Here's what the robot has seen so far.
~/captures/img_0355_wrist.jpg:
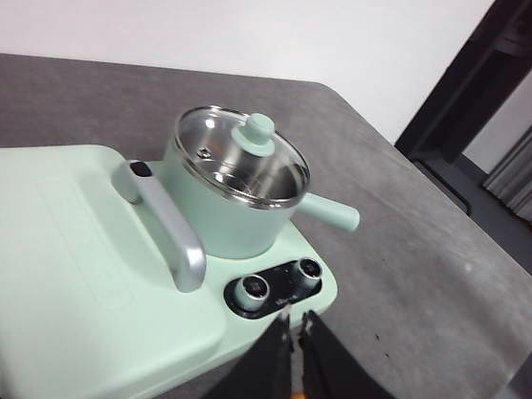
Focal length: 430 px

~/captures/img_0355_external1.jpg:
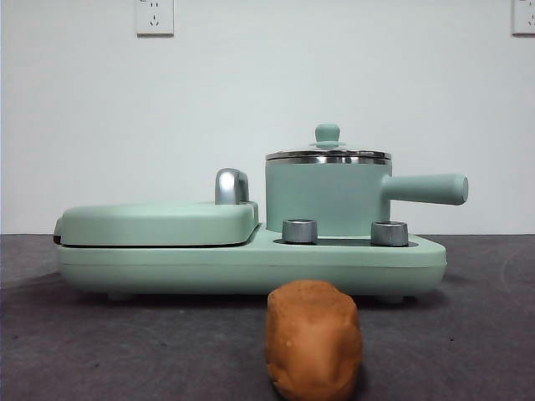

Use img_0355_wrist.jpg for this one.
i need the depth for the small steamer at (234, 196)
16 inches

